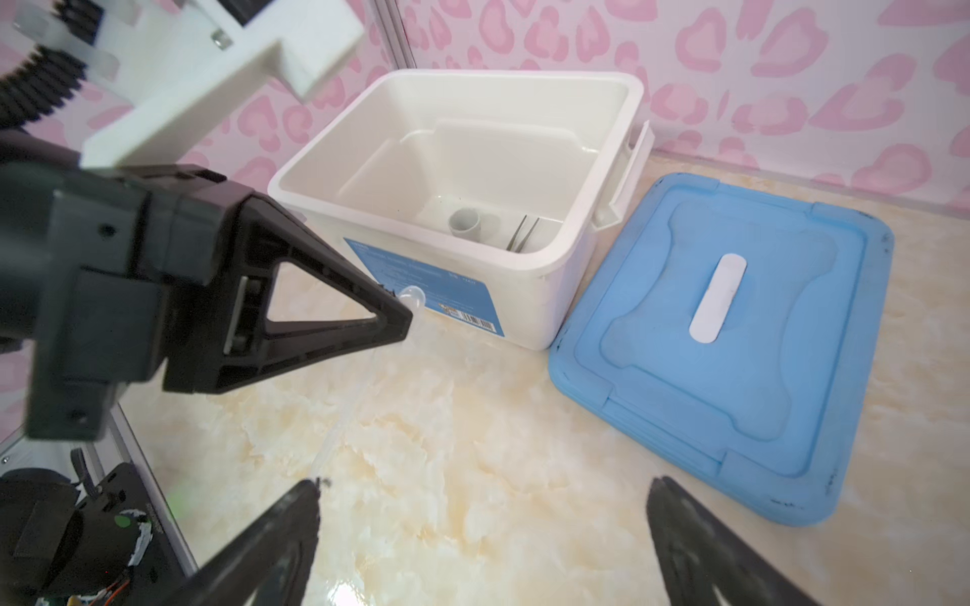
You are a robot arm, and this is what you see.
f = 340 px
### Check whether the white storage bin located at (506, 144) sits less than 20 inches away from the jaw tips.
yes

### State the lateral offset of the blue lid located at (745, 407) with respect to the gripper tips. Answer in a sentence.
Laterally, the blue lid lies away from the gripper tips by 9.1 inches right.

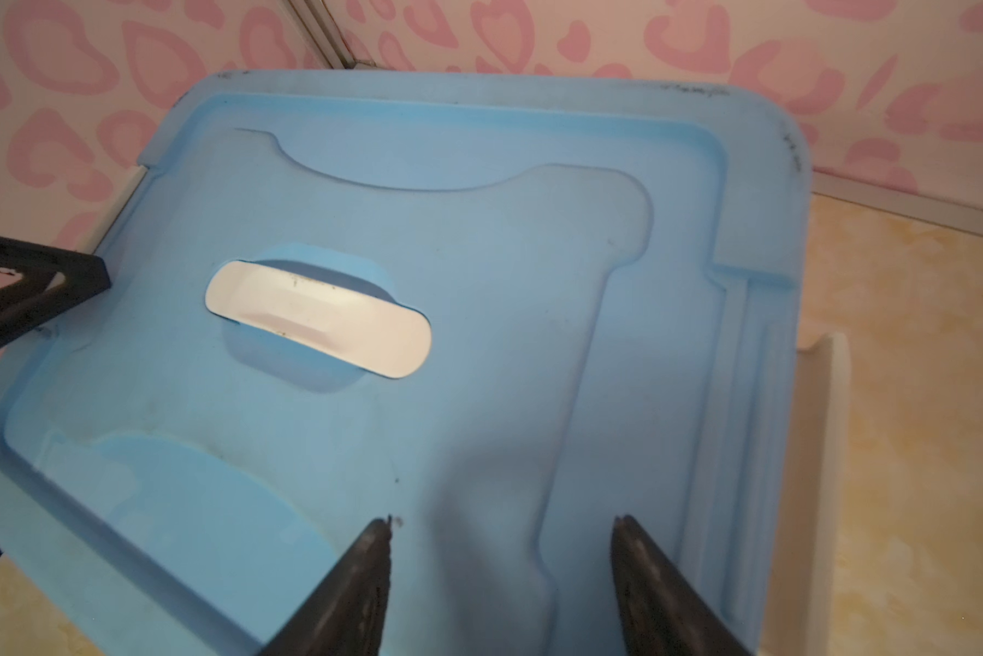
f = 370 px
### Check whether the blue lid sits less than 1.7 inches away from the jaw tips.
no

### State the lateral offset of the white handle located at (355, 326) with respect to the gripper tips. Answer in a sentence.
Laterally, the white handle lies away from the gripper tips by 2.0 inches left.

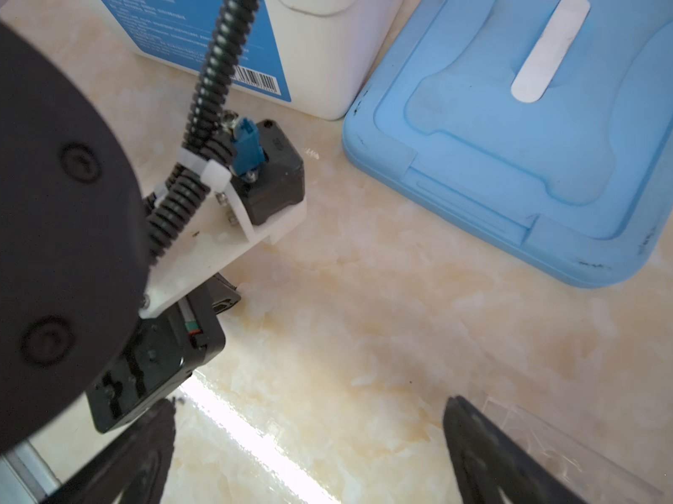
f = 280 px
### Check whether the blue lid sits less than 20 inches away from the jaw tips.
yes

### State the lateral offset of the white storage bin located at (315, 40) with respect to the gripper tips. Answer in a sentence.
Laterally, the white storage bin lies away from the gripper tips by 0.3 inches right.

